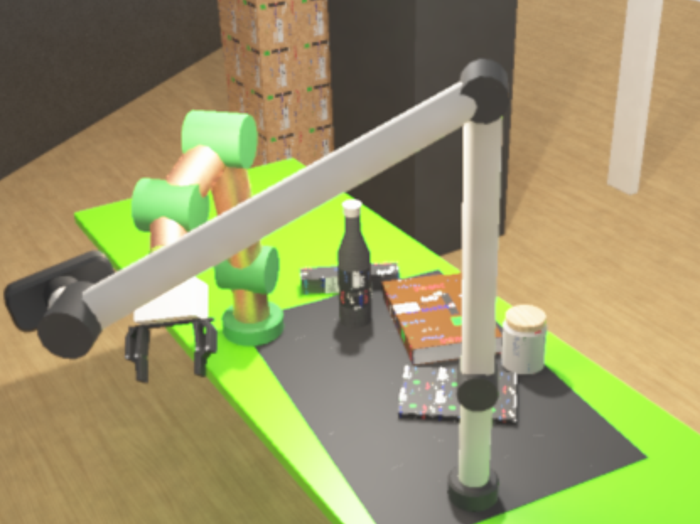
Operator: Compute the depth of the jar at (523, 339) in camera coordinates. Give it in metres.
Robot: 1.55 meters
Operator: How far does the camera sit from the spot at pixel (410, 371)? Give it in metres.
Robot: 1.60 meters
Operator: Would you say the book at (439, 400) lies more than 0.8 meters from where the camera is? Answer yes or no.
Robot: Yes
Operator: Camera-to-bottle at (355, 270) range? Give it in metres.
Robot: 1.68 meters
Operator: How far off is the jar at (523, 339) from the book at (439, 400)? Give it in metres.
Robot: 0.17 meters
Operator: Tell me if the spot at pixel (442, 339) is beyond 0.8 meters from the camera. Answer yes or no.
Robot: Yes
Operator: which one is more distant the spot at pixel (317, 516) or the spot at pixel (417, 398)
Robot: The spot at pixel (317, 516)
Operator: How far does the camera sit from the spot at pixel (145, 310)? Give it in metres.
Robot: 1.43 meters
